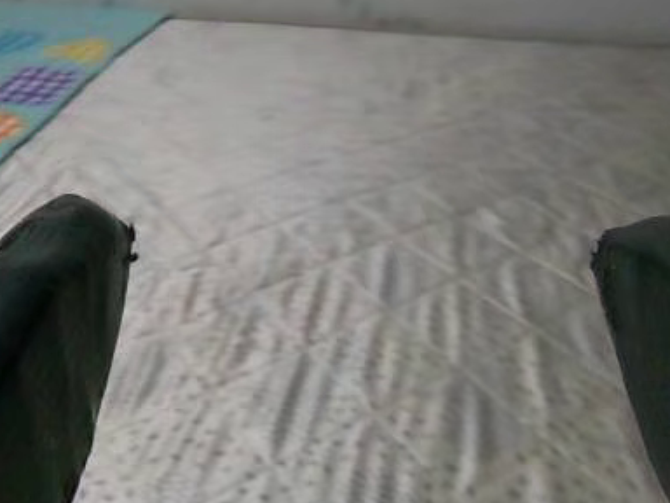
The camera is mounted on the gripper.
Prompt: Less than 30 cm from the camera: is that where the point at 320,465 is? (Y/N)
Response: N

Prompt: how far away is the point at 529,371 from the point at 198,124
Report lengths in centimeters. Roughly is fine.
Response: 60 cm

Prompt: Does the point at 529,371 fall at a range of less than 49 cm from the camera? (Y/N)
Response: N

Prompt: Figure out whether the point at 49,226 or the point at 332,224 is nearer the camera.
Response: the point at 49,226

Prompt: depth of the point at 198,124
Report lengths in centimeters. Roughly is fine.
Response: 100 cm

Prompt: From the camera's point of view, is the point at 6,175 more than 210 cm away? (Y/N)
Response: N

